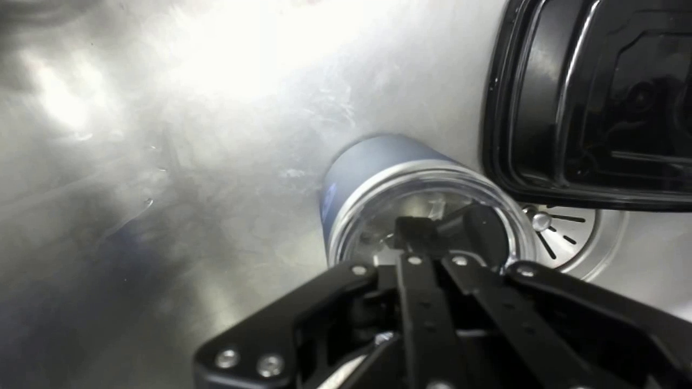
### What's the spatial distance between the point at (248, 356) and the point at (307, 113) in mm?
195 mm

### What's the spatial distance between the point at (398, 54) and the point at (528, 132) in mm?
94 mm

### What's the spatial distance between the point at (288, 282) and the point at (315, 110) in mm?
128 mm

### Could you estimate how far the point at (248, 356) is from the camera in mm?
86 mm

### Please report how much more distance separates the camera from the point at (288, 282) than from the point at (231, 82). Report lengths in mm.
45 mm

